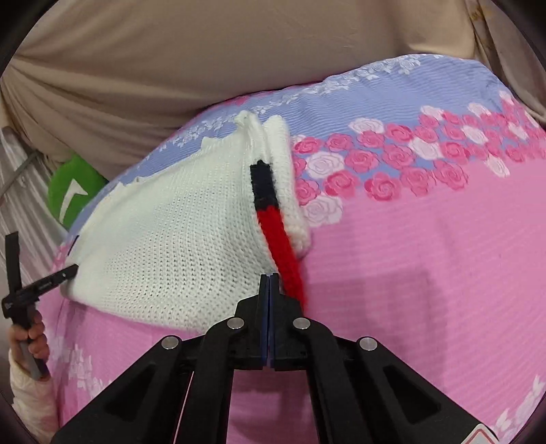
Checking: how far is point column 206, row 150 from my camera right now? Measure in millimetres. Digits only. 235
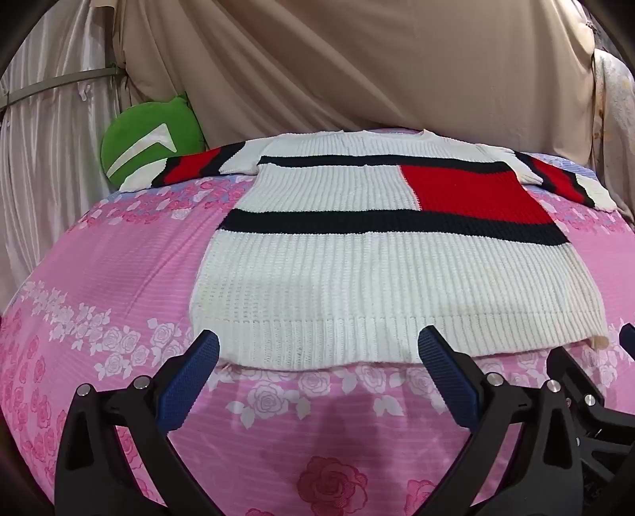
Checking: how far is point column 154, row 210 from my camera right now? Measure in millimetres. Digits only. 311
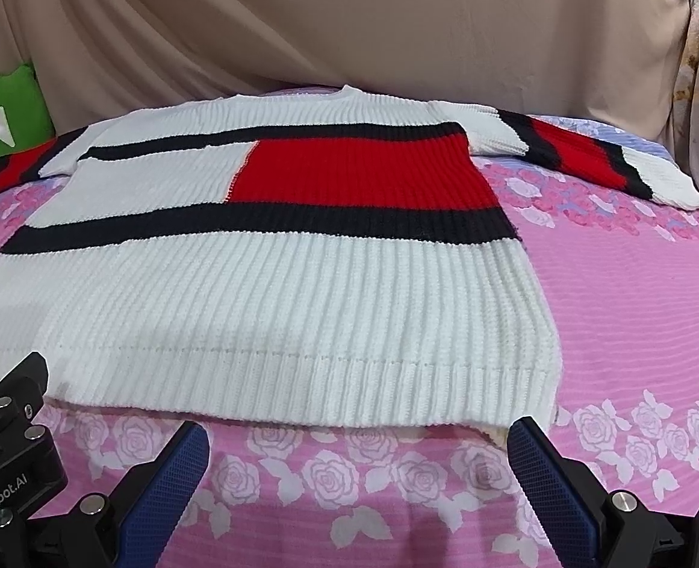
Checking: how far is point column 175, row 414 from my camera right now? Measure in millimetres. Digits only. 197
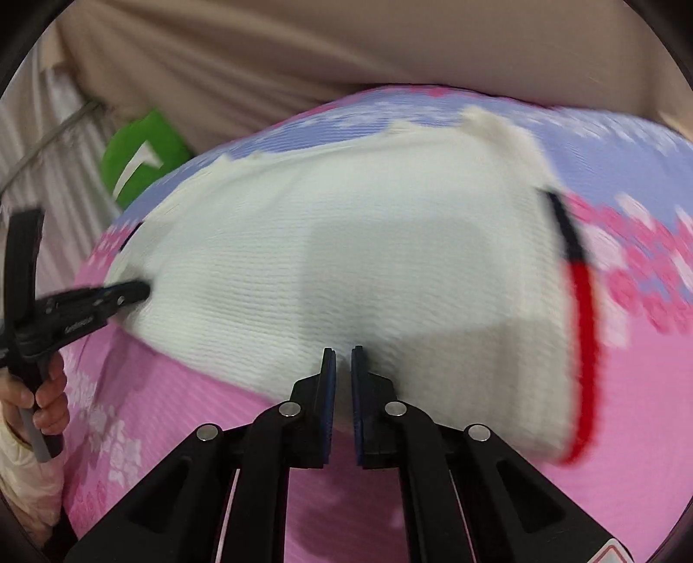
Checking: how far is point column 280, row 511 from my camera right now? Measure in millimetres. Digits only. 40
